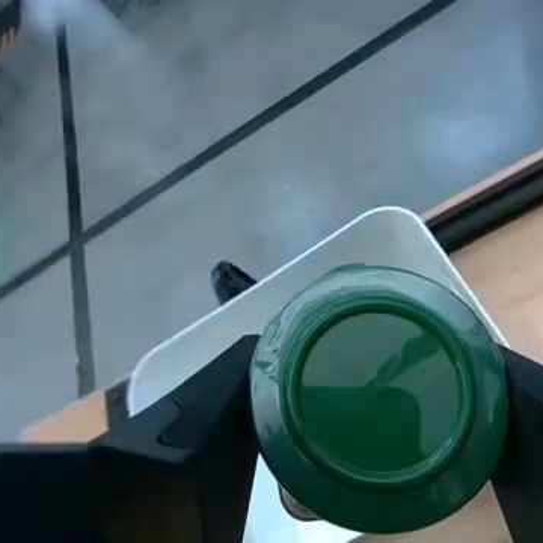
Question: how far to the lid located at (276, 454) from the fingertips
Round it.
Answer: 0.03 m

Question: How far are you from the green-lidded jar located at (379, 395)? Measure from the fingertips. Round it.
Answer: 0.03 m

